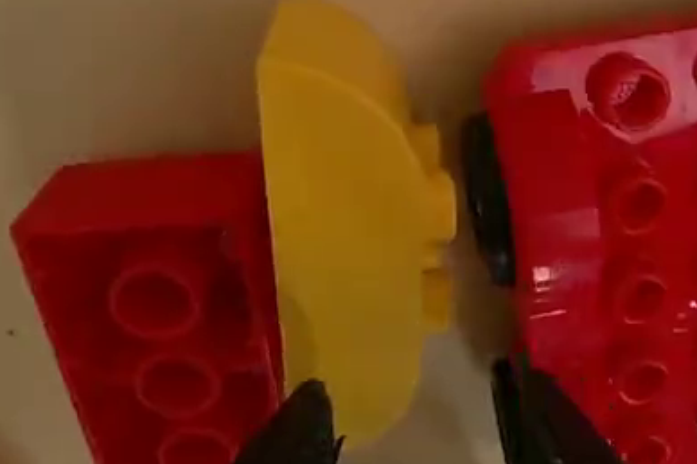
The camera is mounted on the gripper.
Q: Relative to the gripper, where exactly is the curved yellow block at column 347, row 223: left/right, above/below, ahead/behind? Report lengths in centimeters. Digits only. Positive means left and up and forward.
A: (1.0, 2.5, 0.8)
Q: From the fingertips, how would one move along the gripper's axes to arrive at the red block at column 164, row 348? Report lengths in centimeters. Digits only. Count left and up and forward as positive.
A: (3.8, 0.4, 0.8)
